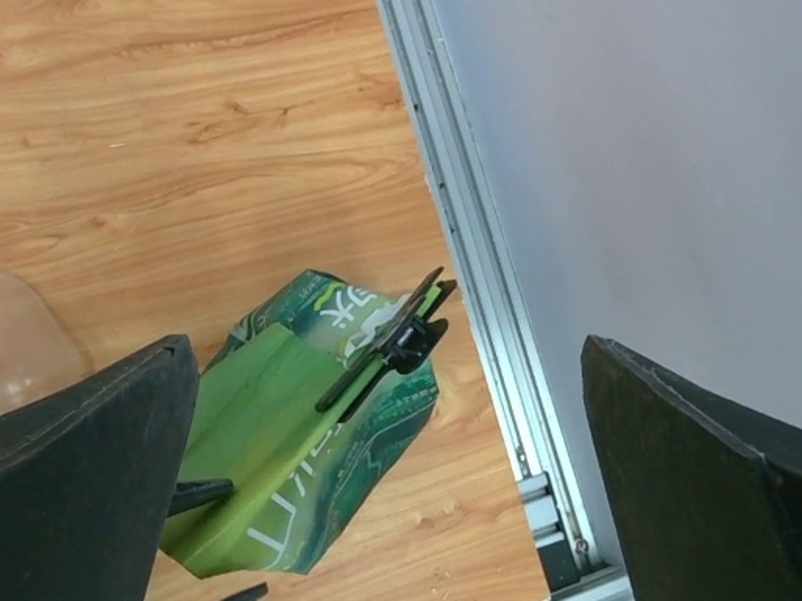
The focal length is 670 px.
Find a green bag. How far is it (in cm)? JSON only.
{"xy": [319, 381], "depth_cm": 34.5}
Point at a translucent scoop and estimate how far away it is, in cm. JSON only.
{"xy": [28, 362], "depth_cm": 48.0}
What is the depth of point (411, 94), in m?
0.60
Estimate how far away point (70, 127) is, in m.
0.52
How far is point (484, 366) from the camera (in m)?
0.56
